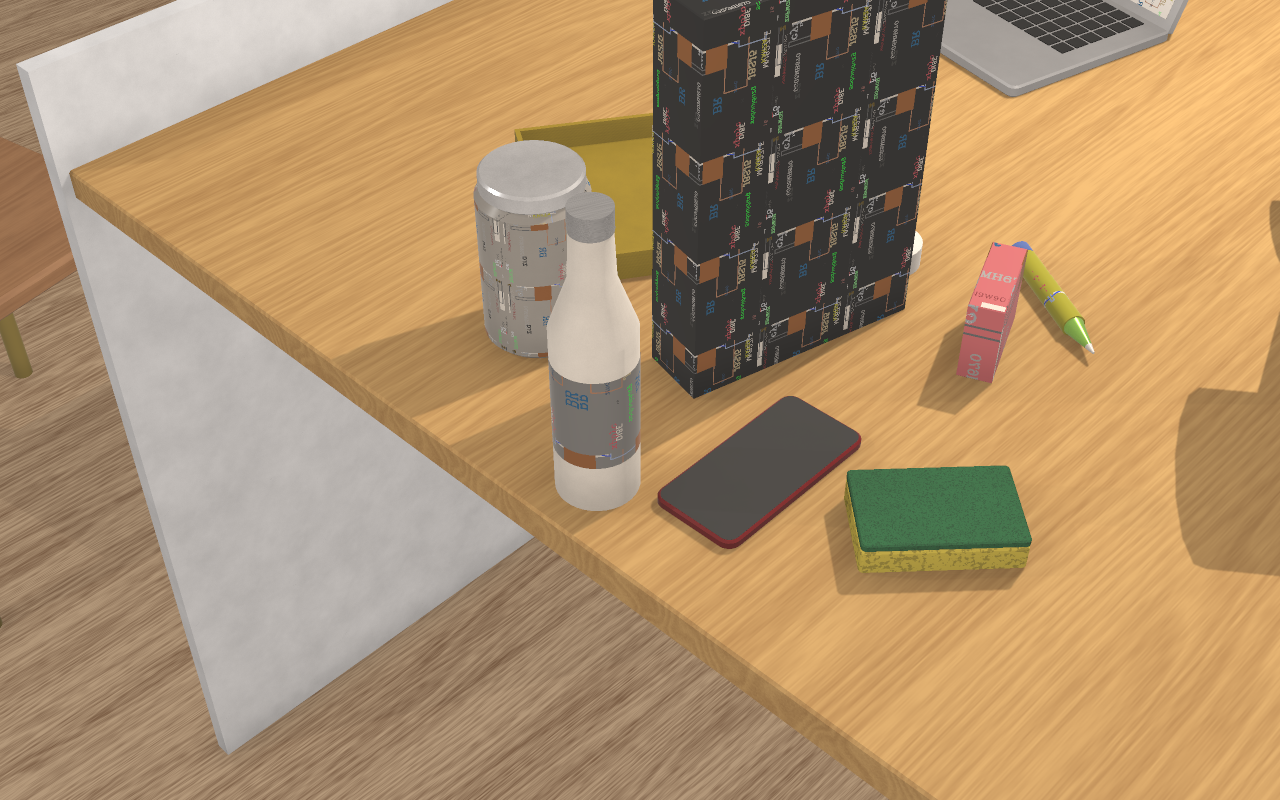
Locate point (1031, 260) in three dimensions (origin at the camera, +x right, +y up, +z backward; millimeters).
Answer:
(315, 112, -1258)

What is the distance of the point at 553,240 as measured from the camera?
112.0cm

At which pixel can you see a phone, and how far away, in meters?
(758, 471), 1.090 meters

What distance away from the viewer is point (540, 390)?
45.99 inches

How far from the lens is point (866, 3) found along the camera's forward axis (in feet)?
3.357

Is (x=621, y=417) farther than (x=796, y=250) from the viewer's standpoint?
No

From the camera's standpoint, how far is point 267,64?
1.498 m

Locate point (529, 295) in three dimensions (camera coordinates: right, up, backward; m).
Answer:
(-0.081, 0.077, -1.149)

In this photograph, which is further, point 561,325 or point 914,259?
point 914,259

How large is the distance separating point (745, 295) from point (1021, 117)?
474 mm

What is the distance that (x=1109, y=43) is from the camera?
60.54 inches

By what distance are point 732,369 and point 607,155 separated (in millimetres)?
325

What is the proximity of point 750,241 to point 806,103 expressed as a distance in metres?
0.105

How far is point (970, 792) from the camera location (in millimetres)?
902

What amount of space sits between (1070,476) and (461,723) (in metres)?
1.095

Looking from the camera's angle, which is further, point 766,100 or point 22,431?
point 22,431

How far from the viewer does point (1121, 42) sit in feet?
5.050

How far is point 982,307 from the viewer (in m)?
1.133

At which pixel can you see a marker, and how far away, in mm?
(1054, 298), 1222 mm
